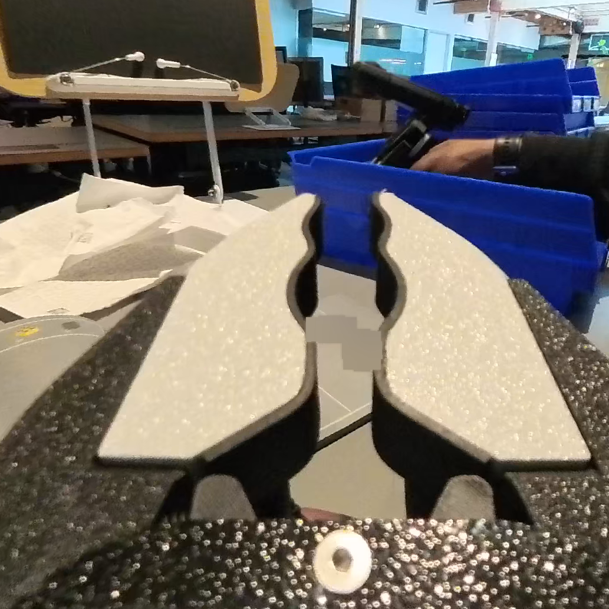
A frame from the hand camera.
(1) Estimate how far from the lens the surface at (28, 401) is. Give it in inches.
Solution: 8.6in
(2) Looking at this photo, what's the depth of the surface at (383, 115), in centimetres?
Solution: 266.8cm
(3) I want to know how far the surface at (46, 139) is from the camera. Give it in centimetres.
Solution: 176.0cm
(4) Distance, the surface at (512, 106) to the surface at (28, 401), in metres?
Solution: 0.697m
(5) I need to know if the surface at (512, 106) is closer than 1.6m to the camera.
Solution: Yes
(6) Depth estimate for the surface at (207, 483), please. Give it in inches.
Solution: 2.5in
